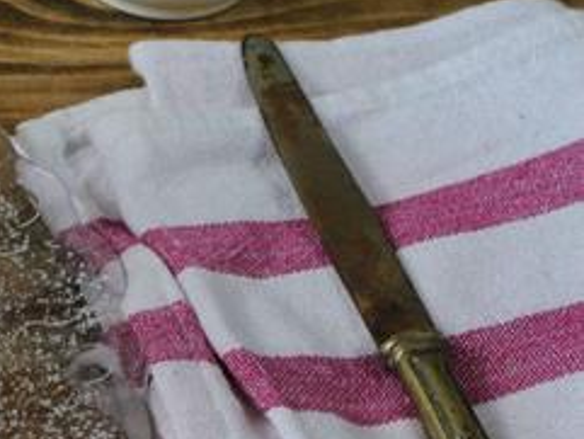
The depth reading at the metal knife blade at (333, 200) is 67.0 cm.
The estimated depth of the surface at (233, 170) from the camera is 68.4 cm.
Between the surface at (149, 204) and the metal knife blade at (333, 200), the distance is 4.5 cm.
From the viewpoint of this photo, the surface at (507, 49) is 71.3 cm away.
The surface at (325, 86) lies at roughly 71.2 cm from the camera.
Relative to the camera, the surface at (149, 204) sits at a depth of 67.3 cm.
